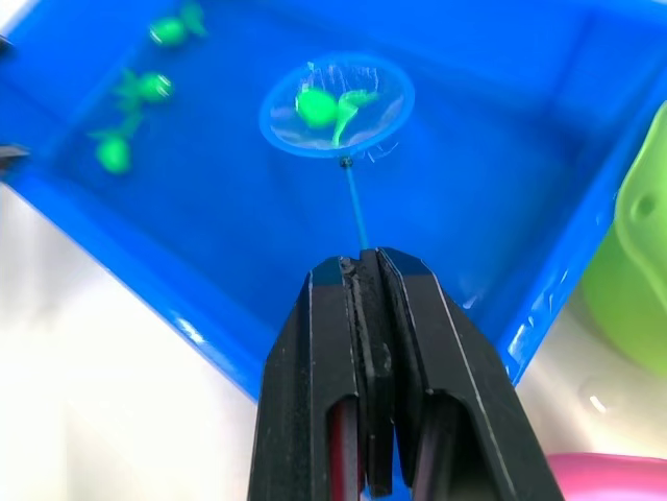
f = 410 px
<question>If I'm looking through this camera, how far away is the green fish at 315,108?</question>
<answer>Maybe 7.7 inches.</answer>
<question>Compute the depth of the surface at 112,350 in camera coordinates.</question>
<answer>The surface at 112,350 sits about 9.4 inches away.</answer>
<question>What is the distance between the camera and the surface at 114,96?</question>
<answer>It's roughly 10.5 inches from the lens.</answer>
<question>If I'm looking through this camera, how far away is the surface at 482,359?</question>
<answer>The surface at 482,359 sits about 2.4 inches away.</answer>
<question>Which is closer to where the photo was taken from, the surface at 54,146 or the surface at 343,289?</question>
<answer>The surface at 343,289 is the nearer one.</answer>
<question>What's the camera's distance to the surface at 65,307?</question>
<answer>Roughly 10.0 inches from the viewpoint.</answer>
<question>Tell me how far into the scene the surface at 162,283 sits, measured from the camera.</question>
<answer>Close to 5.8 inches.</answer>
